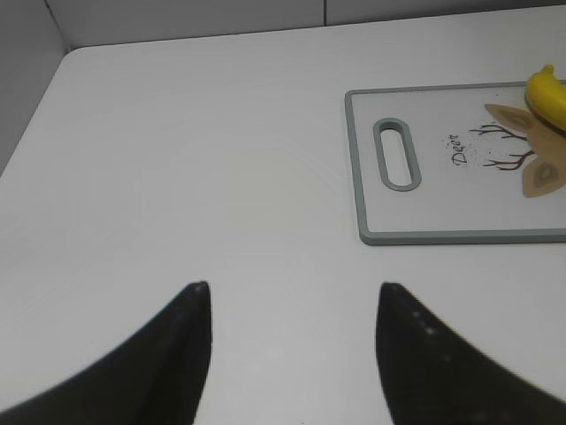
Compute the depth of point (291, 44) in camera coordinates. Roughly is fine.

Maybe 63 cm.

Compute the depth of point (140, 258) in camera coordinates. Roughly is fine.

Maybe 41 cm.

Compute the depth of point (74, 371) in camera coordinates. Roughly is fine.

Maybe 34 cm.

Compute the depth of point (158, 77) in camera coordinates. Roughly is fine.

Maybe 60 cm.

Compute the depth of point (302, 409) in camera coordinates. Roughly is fine.

Maybe 31 cm.

Compute the depth of point (12, 397) in camera coordinates. Roughly is fine.

Maybe 33 cm.

Give the 3D distance separating point (291, 44) and point (302, 409). Roughly is fine.

Approximately 49 cm.

Could you estimate how far point (302, 293) is from the camera? Roughly is fine.

That's 37 cm.

